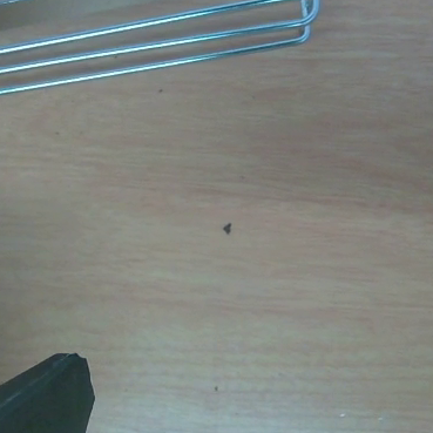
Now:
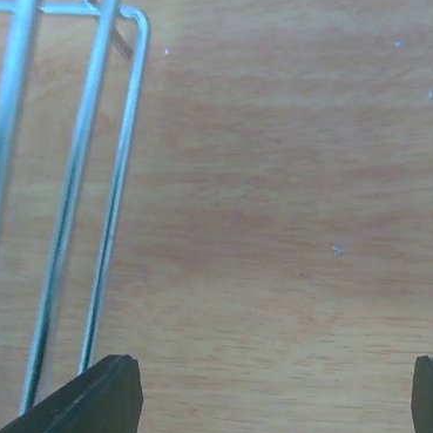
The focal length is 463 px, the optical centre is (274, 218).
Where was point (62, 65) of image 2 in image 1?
out of view
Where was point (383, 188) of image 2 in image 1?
out of view
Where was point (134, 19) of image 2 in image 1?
out of view
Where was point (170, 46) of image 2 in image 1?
out of view
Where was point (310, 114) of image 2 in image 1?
out of view
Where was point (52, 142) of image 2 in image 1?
out of view
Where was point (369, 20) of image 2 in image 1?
out of view
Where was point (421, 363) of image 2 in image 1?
on the gripper
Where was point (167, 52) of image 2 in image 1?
out of view
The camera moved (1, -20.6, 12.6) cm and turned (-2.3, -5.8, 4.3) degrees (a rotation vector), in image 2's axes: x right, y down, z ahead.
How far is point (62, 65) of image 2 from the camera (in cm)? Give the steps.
Match in image 1: out of view, so can't triangulate
Estimated depth ≈ 16.1 cm
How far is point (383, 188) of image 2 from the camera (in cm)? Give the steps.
Match in image 1: out of view, so can't triangulate
Estimated depth ≈ 13.8 cm
